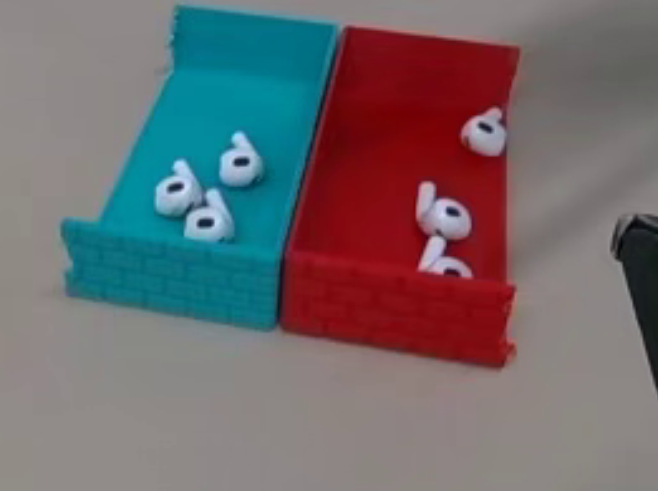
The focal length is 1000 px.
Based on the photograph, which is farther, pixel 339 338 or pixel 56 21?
pixel 56 21

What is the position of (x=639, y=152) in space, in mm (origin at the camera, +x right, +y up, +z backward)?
(119, 37, -401)

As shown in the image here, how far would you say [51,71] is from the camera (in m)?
0.421

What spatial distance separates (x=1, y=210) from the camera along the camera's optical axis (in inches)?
13.87

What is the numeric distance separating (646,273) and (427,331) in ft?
0.683

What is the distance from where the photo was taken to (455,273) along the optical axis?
0.332 metres

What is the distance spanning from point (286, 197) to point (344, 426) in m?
0.102

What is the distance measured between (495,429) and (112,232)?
0.129 metres

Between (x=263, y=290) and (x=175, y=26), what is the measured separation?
15.7 centimetres

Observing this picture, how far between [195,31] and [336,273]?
0.528 ft

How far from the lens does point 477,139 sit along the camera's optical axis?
15.20 inches

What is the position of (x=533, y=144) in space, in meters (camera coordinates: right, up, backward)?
(0.078, 0.040, -0.400)

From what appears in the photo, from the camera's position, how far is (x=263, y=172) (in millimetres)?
375

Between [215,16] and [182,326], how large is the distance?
0.502ft

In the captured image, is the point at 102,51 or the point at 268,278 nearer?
the point at 268,278

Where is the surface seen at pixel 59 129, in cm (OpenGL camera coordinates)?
(-10.9, 4.7, -39.0)

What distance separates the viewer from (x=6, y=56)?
0.428m

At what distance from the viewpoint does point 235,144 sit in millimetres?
374

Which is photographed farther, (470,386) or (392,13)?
(392,13)

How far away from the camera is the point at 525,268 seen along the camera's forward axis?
1.147ft

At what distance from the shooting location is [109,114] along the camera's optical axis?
39.9 centimetres
